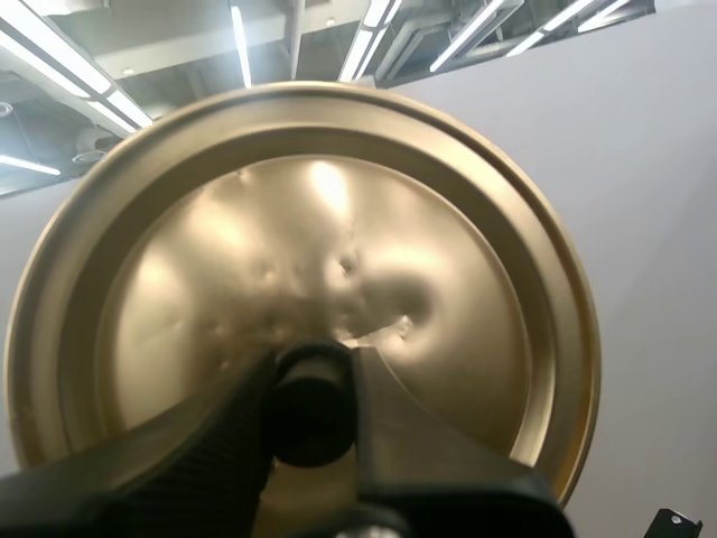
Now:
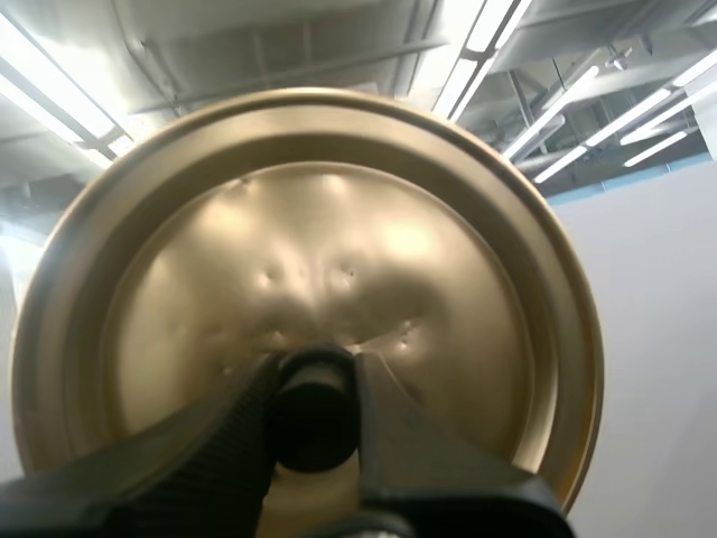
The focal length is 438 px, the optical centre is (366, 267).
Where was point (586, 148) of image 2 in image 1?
[543, 34]
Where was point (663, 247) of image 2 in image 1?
[628, 105]
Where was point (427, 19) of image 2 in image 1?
out of view
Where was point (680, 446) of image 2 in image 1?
[618, 314]
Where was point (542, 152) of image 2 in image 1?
[498, 39]
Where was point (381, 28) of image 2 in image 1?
out of view
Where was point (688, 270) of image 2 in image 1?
[649, 132]
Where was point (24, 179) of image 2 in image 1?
out of view
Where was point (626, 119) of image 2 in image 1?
[587, 1]
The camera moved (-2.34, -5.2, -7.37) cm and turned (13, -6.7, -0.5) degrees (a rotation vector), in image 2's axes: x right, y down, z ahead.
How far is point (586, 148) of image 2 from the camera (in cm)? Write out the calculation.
Same point in image 1: (543, 34)
Lens distortion: small
With the camera's turn undone = (543, 34) rotated by (-13, 6.7, 0.5) degrees = (588, 143)
Disparity in y = 143 - 148 = -5 px, too small to triangulate
Depth ≈ 519.6 cm
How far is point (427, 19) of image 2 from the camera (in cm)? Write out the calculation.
Same point in image 1: out of view, so can't triangulate
Depth ≈ 220.9 cm
